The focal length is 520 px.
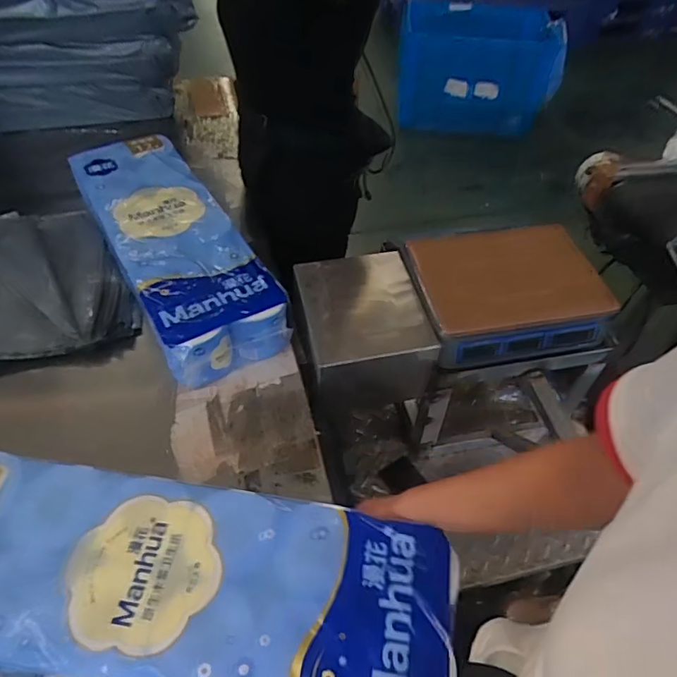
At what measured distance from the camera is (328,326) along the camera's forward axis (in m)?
0.87

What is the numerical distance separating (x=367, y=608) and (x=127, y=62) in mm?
1278

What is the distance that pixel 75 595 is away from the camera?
1.782ft

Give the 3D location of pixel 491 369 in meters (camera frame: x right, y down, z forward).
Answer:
(0.270, 0.055, 0.915)

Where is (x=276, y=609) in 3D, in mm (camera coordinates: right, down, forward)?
(-65, 283, 541)

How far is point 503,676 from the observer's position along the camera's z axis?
0.43 m

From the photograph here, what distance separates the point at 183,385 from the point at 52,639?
395 millimetres

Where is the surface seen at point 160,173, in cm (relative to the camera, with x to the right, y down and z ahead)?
(-36.3, -33.7, 105.6)

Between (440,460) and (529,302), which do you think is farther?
(440,460)

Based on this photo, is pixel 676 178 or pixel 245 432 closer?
pixel 245 432

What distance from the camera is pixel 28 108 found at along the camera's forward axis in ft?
4.18

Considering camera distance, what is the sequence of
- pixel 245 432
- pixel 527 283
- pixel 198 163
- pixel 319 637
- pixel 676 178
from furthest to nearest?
pixel 198 163 > pixel 676 178 > pixel 527 283 > pixel 245 432 > pixel 319 637

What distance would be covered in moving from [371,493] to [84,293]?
0.68 metres

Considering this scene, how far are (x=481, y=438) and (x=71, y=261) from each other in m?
0.91

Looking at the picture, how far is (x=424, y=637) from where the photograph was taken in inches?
20.83

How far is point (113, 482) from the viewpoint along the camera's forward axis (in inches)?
24.30

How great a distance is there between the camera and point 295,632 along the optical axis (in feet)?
1.73

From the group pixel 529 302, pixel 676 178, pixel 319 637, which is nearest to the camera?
pixel 319 637

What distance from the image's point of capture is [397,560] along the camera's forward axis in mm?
576

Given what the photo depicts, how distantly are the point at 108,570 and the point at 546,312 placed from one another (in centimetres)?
74.4

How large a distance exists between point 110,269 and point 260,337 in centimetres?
38.7

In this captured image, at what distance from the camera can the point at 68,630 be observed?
523 mm

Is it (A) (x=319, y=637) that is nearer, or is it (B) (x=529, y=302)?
(A) (x=319, y=637)
